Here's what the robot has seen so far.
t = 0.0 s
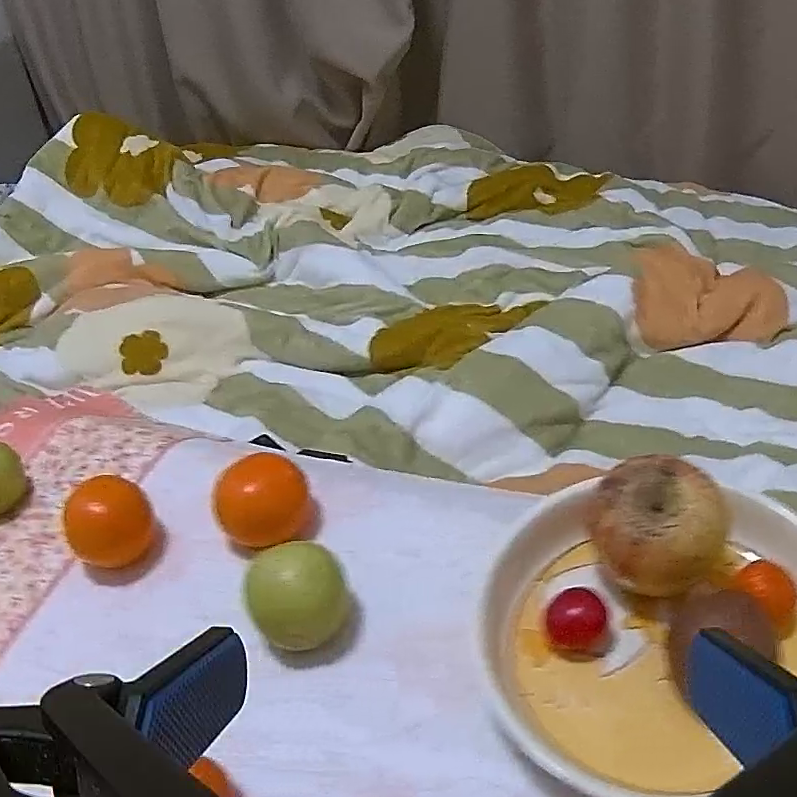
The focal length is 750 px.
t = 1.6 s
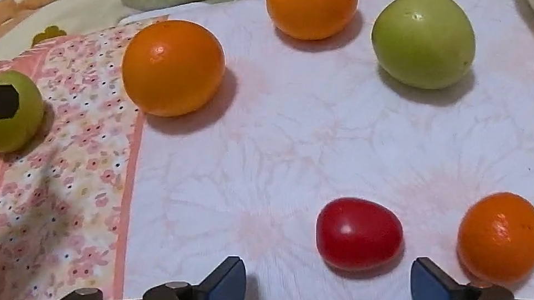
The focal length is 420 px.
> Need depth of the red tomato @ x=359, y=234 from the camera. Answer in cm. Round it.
16 cm
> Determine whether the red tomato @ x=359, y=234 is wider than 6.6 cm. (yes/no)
no
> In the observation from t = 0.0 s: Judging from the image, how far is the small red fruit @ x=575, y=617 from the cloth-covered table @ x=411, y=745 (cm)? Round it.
10 cm
